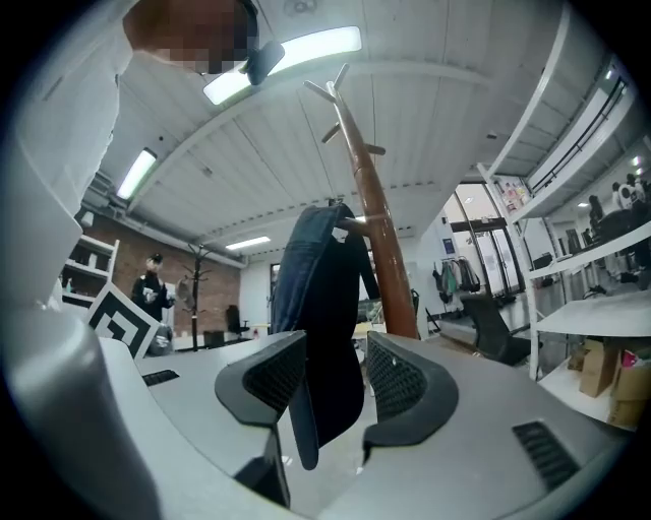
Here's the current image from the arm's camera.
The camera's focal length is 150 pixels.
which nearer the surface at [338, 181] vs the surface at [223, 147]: the surface at [223, 147]
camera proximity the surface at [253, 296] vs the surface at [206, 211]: the surface at [206, 211]
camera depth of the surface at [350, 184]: 7.8ft
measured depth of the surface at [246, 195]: 7.6ft
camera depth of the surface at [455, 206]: 11.9ft
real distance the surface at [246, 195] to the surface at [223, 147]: 3.2ft
